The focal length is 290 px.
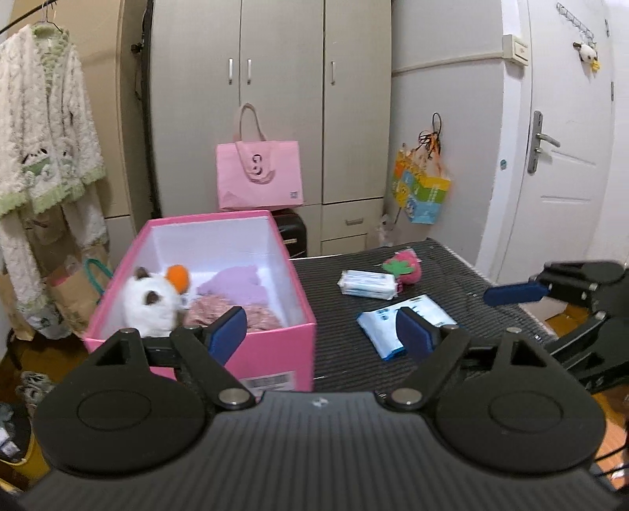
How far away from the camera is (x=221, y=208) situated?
39.23 inches

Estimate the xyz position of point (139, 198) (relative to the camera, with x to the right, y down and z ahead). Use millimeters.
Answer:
(-824, -208, 1157)

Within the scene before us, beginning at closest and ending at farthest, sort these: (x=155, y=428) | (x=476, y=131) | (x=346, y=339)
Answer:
(x=155, y=428), (x=346, y=339), (x=476, y=131)

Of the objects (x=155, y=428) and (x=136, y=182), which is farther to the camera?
(x=136, y=182)

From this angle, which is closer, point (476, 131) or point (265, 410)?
point (265, 410)

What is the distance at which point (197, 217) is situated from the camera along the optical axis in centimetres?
43.9

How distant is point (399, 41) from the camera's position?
1110 millimetres

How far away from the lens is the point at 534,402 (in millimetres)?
46

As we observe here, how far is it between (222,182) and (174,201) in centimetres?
23.8

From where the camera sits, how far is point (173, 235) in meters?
0.436

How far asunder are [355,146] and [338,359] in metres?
1.101

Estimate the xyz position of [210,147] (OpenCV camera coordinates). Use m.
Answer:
(-0.413, -0.369, 1.024)

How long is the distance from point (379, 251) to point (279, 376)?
381 millimetres

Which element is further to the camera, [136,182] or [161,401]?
[136,182]

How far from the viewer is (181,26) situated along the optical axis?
0.775 meters

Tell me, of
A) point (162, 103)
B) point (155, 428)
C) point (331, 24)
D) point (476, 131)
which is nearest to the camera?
point (155, 428)

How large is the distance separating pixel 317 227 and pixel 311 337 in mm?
1133

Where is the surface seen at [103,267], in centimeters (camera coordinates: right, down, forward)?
(-85.9, 9.6, 93.8)

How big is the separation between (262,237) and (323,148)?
835 mm

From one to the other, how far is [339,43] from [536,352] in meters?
1.302

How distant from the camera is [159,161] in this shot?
3.169 ft

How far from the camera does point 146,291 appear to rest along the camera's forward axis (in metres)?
0.268

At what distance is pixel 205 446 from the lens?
0.041 m
